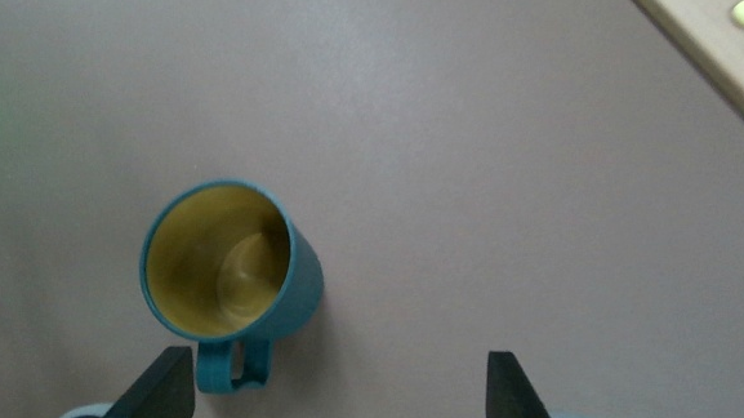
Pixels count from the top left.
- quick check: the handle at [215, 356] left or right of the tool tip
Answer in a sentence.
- With respect to the fingers, the handle at [215, 356] is located on the left.
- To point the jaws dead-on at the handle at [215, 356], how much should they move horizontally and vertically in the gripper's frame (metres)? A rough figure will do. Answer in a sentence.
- In the gripper's frame, pointing the fingers straight at the handle at [215, 356] calls for a shift of 0.07 m left and 0.03 m down.
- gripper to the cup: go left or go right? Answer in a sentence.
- Relative to the gripper, the cup is on the left.
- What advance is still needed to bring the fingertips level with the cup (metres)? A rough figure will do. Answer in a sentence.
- In the pointing direction, the distance still to close between the jaws and the cup is 0.18 m.
